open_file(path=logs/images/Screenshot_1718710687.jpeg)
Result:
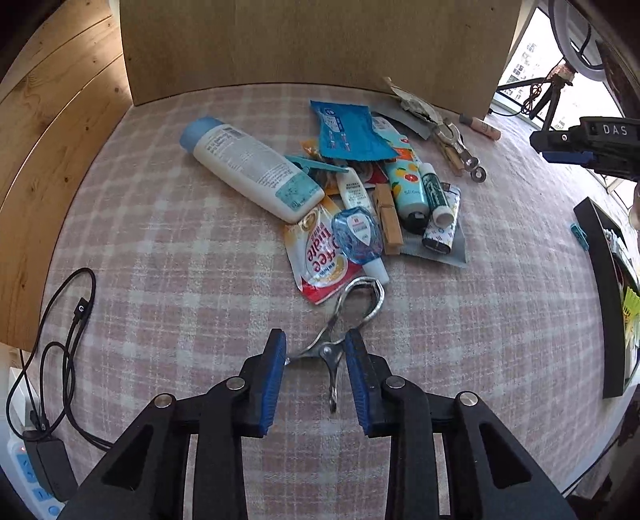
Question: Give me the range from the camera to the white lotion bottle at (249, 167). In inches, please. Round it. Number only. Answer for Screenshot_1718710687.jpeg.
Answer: 7

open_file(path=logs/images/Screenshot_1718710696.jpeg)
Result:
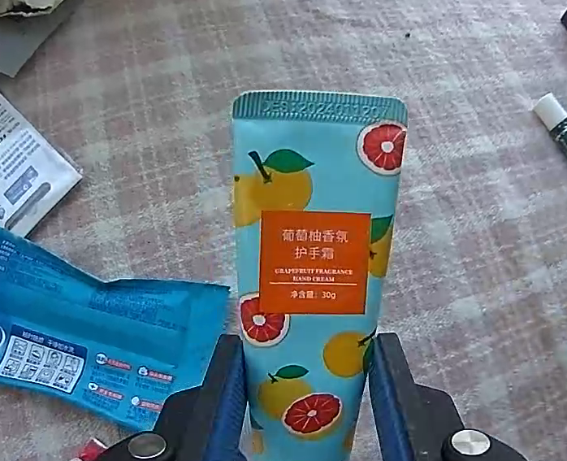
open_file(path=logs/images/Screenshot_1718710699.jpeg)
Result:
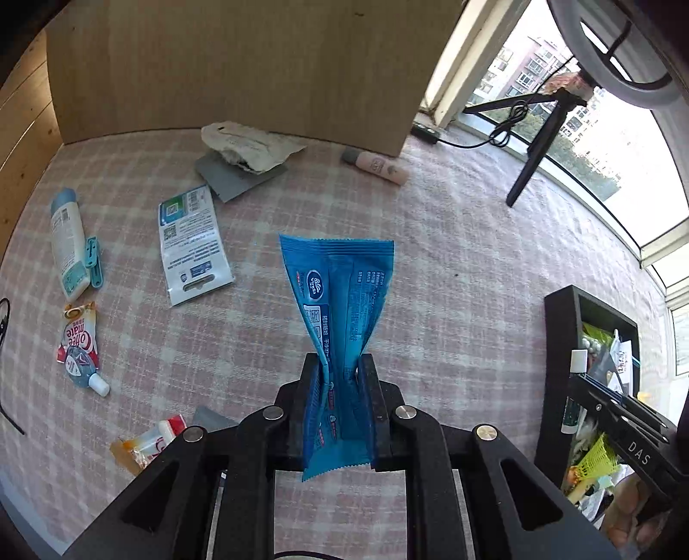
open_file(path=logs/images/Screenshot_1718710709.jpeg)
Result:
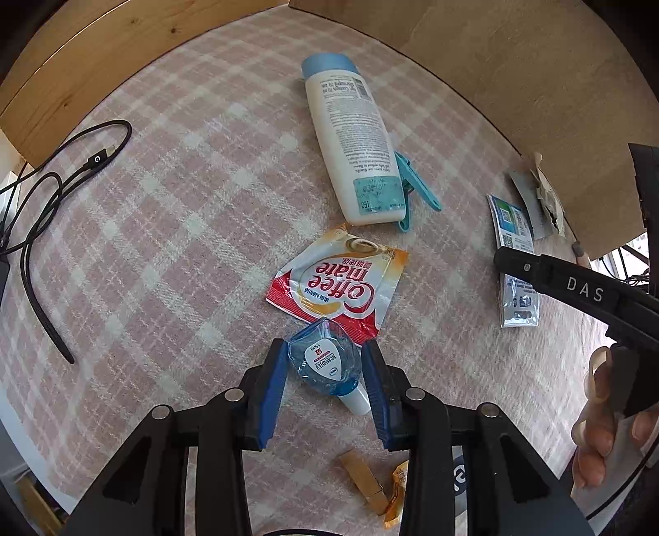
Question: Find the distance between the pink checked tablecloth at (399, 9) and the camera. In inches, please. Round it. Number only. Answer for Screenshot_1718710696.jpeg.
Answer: 12

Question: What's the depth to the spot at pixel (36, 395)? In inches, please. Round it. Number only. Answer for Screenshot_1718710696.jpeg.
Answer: 8

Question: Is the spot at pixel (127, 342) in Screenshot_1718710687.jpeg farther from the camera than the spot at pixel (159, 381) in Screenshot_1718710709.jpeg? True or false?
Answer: true

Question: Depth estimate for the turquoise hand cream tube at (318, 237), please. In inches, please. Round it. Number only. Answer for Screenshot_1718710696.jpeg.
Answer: 4

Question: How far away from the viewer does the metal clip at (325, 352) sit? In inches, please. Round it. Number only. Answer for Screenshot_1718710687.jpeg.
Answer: 6

